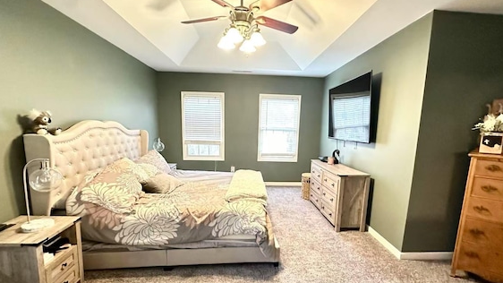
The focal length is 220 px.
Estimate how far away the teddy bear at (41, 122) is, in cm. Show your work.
Opposite edges: (24, 115), (61, 132)
Actual span ≈ 35.3 cm
Span in pixels = √((61 - 24)² + (132 - 115)²) = 41 px
Depth = focal length · actual span / span in pixels = 220 · 35.3 / 41 = 189.4 cm
